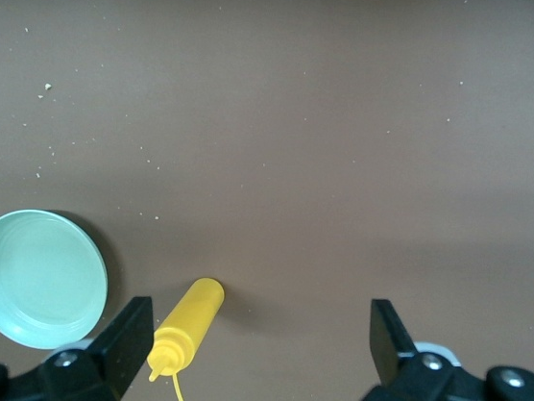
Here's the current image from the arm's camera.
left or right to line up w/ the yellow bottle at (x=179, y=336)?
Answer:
left
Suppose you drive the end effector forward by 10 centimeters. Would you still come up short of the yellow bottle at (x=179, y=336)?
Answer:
yes
